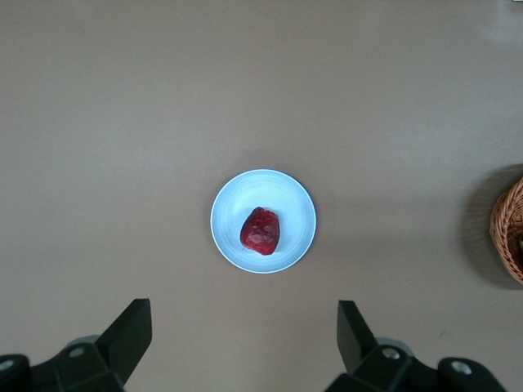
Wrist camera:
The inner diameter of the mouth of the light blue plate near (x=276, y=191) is 7.1in.
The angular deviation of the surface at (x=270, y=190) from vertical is 86 deg.
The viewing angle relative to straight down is 4 deg.
